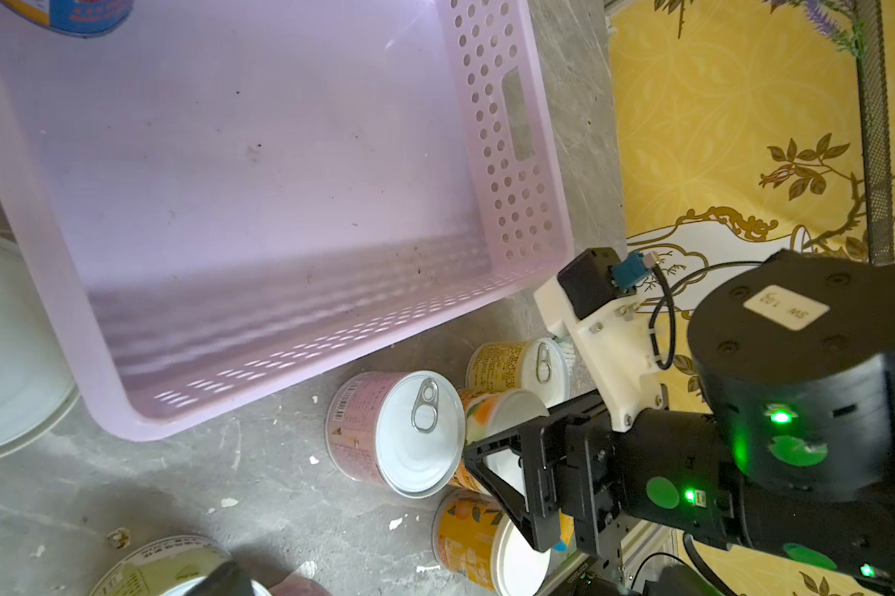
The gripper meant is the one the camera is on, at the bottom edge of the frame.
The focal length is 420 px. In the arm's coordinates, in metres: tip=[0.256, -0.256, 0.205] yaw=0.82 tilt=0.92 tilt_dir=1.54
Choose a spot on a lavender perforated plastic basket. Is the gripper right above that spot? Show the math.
Lavender perforated plastic basket: at (276, 177)
Going straight down, the gripper lands at: (197, 466)
Offset right in the picture ≈ 0.038 m
Offset up in the picture ≈ 0.168 m
Picture right, in the arm's axes = (cos(yaw), sin(yaw)) = (cos(0.82), sin(0.82)) = (0.682, 0.731)
Picture up, in the arm's axes = (-sin(yaw), cos(yaw)) = (-0.731, 0.682)
Move = offset right × picture right + offset up × picture up = 0.038 × (0.682, 0.731) + 0.168 × (-0.731, 0.682) = (-0.097, 0.142) m
Target = tip + move = (0.256, -0.256) + (-0.097, 0.142) = (0.159, -0.114) m
Length of the move = √((-0.097)² + 0.142²) = 0.172 m
Lined up (within 0.02 m)? 0.172 ≥ 0.02, so no
